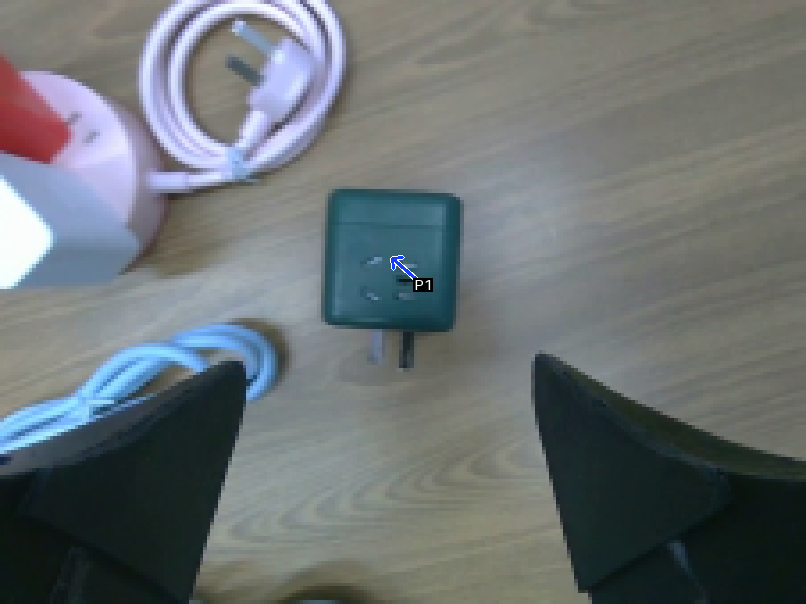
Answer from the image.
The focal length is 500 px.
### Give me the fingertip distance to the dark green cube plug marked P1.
I estimate 7.0 cm.

